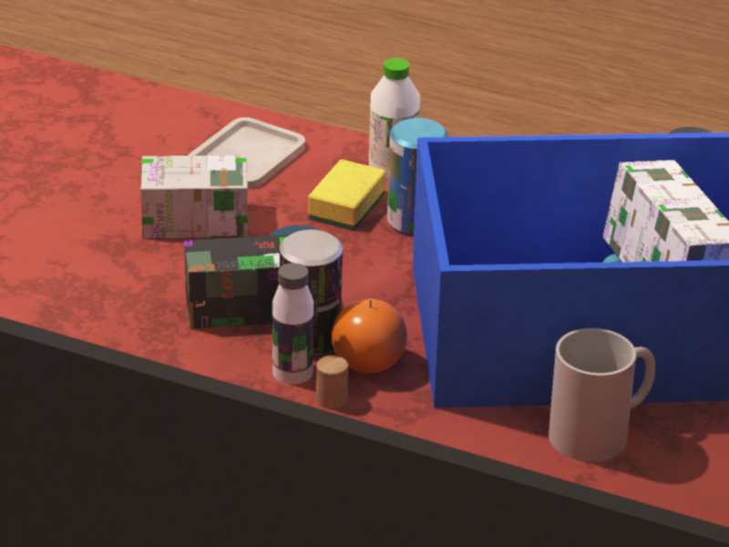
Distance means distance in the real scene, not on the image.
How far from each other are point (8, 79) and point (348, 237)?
0.561 metres

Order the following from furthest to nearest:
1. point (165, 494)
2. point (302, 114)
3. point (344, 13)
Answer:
point (344, 13) > point (302, 114) > point (165, 494)

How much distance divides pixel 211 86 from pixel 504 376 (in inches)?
79.28

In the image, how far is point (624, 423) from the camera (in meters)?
2.281

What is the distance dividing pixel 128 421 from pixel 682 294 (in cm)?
59.1

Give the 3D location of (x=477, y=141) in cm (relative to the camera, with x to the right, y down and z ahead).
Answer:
(12.3, -14.3, 247.2)

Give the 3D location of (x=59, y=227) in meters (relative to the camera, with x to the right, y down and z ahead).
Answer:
(-0.350, -0.053, 2.623)

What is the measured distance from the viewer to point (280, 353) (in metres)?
2.366

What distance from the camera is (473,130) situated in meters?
4.137

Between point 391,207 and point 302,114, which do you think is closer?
point 391,207

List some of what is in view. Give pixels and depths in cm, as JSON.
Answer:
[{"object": "tray", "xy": [257, 147], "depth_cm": 277.6}]

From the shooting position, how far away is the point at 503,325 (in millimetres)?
2302

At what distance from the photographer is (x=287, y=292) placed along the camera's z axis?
2.328 meters

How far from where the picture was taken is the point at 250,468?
6.665 ft

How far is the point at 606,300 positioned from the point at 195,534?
0.490m

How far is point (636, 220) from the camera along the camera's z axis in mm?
2433

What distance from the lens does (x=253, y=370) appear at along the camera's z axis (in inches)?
94.55

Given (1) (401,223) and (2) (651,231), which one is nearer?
(2) (651,231)
